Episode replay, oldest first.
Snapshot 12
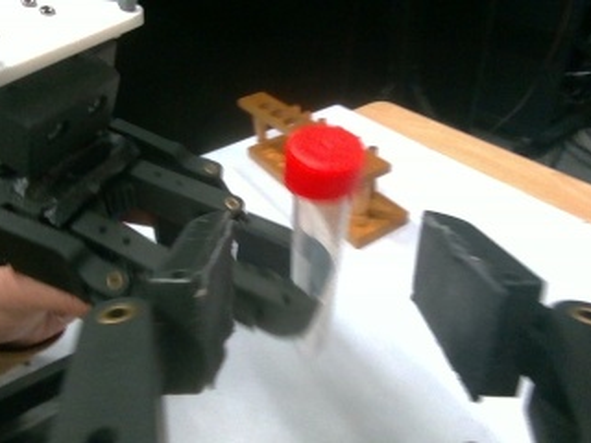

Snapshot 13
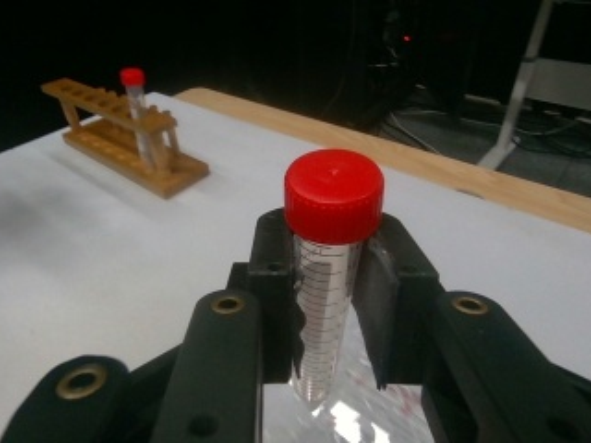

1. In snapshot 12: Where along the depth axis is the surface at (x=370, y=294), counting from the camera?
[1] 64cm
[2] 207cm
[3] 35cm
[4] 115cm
3
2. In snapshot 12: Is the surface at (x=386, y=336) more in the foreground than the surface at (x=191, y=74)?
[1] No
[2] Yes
2
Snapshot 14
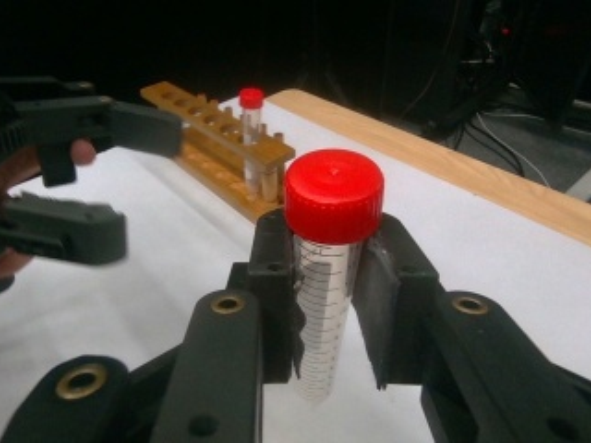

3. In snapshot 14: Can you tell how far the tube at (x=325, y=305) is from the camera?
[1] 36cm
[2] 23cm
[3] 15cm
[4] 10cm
4
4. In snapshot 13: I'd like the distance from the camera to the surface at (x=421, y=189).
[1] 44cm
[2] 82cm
1
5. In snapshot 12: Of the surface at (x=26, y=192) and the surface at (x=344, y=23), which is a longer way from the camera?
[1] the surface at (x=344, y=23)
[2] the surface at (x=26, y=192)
1
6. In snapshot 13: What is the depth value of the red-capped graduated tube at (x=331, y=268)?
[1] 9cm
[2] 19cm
1
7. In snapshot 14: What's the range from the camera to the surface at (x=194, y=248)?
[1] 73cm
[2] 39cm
2
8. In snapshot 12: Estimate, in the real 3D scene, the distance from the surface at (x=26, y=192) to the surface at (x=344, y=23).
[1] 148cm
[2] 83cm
1
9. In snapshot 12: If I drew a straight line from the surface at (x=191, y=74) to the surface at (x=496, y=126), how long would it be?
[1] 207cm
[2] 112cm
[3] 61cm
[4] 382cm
2
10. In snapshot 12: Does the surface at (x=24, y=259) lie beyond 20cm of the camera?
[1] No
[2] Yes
1
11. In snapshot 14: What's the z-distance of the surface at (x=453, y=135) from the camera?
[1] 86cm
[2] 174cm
2
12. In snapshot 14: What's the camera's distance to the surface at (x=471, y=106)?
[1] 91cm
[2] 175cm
2
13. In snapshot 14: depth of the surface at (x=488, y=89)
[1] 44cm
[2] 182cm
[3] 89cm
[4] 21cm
2
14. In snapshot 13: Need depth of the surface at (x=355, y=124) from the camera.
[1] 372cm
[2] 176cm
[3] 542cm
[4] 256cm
2
